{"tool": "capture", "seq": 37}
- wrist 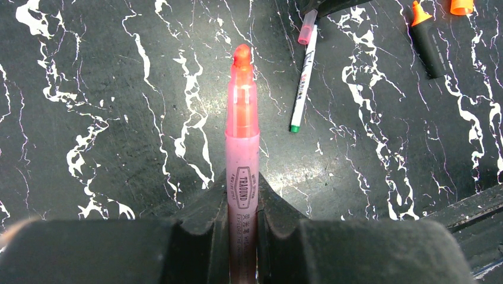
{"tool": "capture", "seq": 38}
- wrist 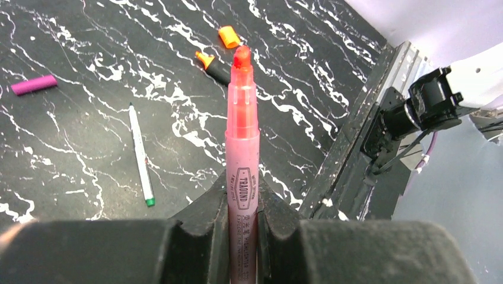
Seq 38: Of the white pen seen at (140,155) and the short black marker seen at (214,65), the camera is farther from the short black marker.
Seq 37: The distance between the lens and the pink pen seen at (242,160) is 8.3 cm.
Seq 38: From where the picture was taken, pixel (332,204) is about 40.6 cm away.
